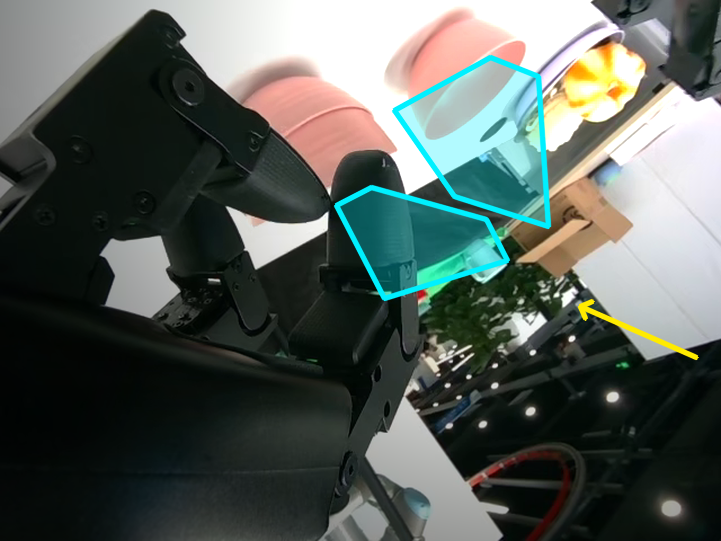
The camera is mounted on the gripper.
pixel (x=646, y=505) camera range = 3.0 metres.
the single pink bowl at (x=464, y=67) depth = 0.3 metres.
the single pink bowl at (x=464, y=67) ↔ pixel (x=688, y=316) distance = 2.5 metres.
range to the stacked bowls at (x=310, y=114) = 0.3 metres.
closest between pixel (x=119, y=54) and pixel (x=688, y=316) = Pixel (x=119, y=54).
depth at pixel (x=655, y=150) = 2.0 metres.
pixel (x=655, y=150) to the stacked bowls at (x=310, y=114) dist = 2.2 metres.
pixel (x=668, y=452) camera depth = 3.1 metres.
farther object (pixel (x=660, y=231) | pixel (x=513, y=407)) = Pixel (x=513, y=407).
